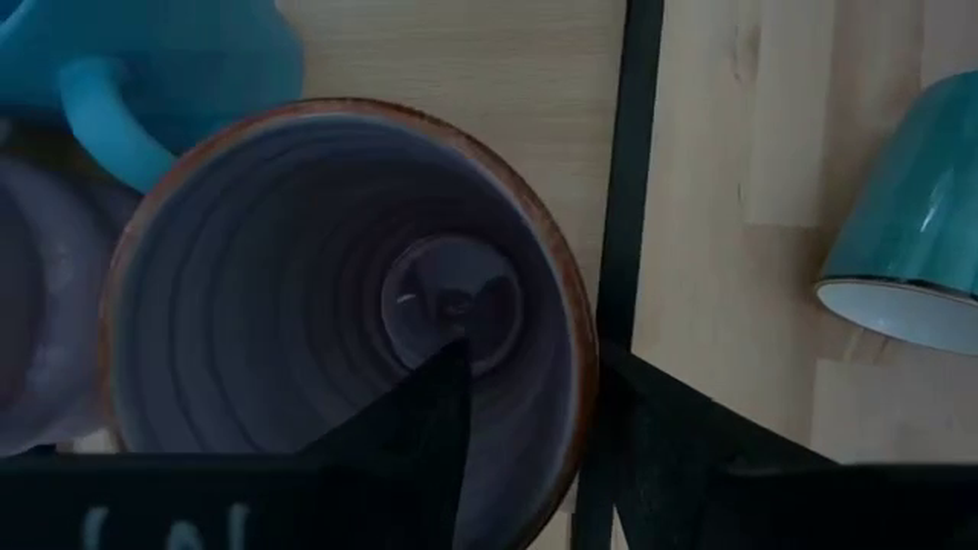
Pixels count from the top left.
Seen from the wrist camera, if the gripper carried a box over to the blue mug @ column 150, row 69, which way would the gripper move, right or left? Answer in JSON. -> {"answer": "left"}
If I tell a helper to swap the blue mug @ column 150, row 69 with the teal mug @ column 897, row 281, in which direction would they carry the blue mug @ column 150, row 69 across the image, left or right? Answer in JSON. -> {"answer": "right"}
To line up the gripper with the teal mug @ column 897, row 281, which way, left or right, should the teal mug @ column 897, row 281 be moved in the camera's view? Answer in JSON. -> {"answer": "left"}
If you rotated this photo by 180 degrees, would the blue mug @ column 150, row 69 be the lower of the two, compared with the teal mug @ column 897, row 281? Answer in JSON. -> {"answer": "yes"}
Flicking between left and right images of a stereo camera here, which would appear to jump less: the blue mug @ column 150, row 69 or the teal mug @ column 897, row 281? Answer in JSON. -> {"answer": "the teal mug"}
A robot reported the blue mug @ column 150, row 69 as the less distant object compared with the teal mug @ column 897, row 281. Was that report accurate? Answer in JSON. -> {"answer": "yes"}
